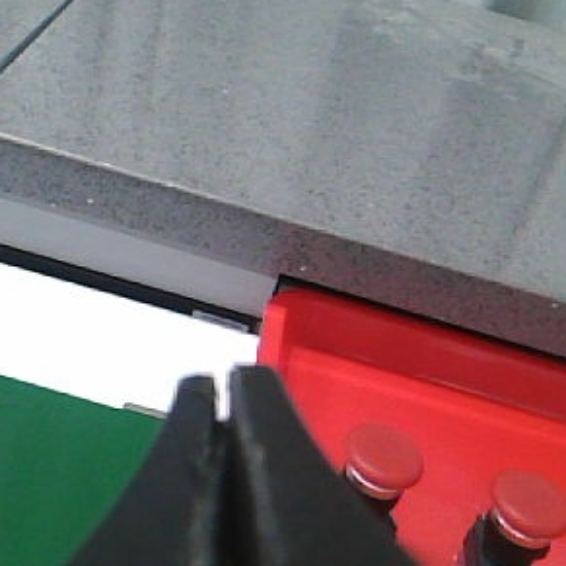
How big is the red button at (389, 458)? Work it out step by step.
Actual span: about 3.5 cm
Opposite edges: (347, 458), (421, 458)
Apparent span = 421 - 347 = 74 px
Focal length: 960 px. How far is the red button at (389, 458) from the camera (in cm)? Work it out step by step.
Distance from the camera = focal length * actual span / apparent span = 960 * 3.5 / 74 = 45.4 cm
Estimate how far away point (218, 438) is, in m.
0.095
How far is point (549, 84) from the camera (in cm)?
93.0
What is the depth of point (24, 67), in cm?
66.7
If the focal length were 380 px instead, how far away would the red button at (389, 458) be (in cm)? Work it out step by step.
Distance from the camera = focal length * actual span / apparent span = 380 * 3.5 / 74 = 18.0 cm
